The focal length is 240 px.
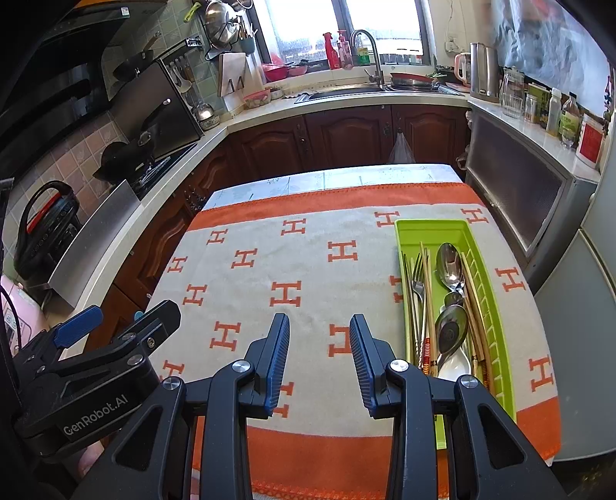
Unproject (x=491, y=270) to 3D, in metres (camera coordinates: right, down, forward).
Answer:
(0.265, 0.009, 0.291)

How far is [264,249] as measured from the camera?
0.41 meters

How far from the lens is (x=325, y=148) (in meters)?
0.95

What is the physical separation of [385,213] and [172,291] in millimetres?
433

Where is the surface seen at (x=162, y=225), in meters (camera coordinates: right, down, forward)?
(-0.445, -0.110, 0.563)

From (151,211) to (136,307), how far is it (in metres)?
0.25

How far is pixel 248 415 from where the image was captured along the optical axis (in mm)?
68

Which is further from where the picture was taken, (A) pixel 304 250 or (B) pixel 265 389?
(A) pixel 304 250

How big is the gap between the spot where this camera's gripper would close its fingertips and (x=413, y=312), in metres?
0.18

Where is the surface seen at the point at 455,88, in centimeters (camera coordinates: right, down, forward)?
(70.3, -90.3, 80.1)

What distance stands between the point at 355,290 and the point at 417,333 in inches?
4.23

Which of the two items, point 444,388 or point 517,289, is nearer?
point 444,388

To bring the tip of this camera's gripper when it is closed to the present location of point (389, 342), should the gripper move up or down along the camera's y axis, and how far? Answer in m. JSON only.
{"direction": "down", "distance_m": 0.057}

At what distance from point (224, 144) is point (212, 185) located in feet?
0.76

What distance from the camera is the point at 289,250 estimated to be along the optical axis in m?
0.40

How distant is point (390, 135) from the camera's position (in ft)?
2.89

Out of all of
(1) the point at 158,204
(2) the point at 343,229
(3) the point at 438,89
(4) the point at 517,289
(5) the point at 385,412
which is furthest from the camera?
(3) the point at 438,89

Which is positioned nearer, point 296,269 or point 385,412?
point 385,412

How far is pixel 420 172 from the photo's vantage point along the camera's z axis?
0.50m

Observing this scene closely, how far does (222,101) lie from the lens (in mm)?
911

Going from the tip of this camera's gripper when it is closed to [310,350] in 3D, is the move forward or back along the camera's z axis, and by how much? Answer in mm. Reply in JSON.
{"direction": "forward", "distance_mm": 149}

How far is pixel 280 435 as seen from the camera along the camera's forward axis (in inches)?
8.36

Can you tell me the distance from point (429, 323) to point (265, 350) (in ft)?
0.71

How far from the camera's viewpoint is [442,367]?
0.719 feet

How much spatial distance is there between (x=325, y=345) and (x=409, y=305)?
117 mm

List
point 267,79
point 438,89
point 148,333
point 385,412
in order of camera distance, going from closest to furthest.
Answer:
point 385,412 < point 148,333 < point 438,89 < point 267,79

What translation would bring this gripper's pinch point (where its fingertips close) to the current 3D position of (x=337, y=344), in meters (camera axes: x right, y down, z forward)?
(0.023, 0.062, 0.148)
